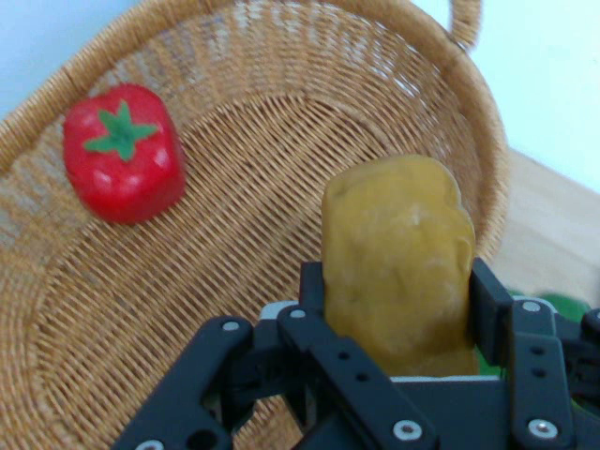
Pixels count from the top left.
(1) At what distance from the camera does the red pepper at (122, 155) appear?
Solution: 34.0 cm
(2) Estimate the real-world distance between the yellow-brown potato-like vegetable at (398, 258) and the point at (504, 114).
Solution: 27.3 cm
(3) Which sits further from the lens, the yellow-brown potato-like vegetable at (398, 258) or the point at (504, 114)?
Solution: the point at (504, 114)
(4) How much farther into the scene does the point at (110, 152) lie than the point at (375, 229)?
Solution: 17.5 cm
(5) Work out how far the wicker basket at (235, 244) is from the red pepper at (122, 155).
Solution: 8.9 cm
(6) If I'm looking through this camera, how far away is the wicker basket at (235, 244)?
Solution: 36.8 cm
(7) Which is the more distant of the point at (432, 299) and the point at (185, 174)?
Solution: the point at (185, 174)
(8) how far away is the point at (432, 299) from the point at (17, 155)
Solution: 29.1 cm
